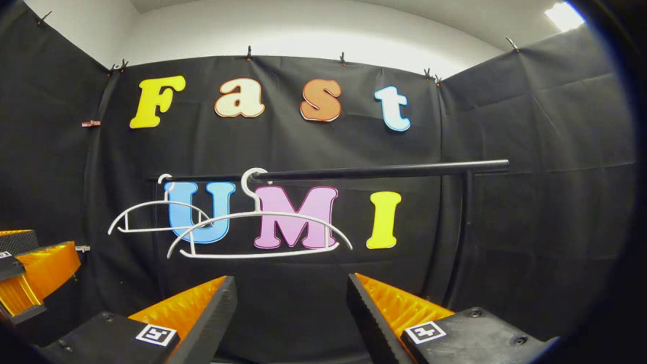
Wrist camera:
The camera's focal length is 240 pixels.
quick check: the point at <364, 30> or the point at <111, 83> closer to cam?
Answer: point at <111, 83>
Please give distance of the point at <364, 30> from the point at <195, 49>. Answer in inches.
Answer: 48.5
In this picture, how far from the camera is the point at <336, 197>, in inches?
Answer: 40.9
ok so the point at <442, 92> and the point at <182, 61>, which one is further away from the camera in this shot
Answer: point at <442, 92>
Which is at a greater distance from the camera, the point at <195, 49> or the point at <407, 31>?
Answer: point at <407, 31>
